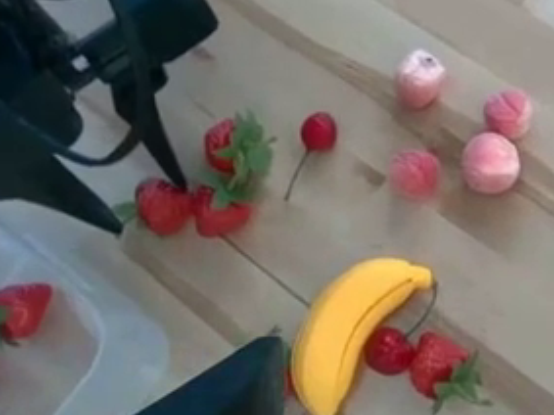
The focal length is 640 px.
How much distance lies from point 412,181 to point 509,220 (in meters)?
0.06

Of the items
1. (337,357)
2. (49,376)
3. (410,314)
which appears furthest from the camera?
(49,376)

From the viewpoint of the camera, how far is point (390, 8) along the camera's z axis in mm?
403

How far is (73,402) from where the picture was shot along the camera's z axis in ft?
1.30

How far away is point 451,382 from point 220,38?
10.46 inches

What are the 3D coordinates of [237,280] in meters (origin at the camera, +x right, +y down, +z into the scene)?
(-0.021, 0.043, 0.384)

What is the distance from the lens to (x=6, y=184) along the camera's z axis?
341mm

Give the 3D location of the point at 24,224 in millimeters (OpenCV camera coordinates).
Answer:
(-156, 12, 443)

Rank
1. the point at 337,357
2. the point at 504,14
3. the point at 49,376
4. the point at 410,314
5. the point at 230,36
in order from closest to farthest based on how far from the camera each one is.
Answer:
the point at 337,357 → the point at 410,314 → the point at 504,14 → the point at 49,376 → the point at 230,36

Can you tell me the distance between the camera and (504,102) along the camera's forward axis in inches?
13.37

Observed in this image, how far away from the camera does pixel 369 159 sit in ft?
1.24

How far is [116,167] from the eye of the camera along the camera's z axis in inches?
17.03

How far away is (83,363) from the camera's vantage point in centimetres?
40.1

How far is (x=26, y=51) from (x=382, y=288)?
18.8cm

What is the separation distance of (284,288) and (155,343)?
0.273 feet

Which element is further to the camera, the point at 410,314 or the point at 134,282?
the point at 134,282

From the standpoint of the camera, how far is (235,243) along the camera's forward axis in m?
0.39

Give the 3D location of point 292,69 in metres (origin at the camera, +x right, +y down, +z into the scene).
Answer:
(0.012, -0.086, 0.413)

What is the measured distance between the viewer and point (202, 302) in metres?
0.39

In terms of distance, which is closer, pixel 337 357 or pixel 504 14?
pixel 337 357

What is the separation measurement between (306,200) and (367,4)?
132 mm
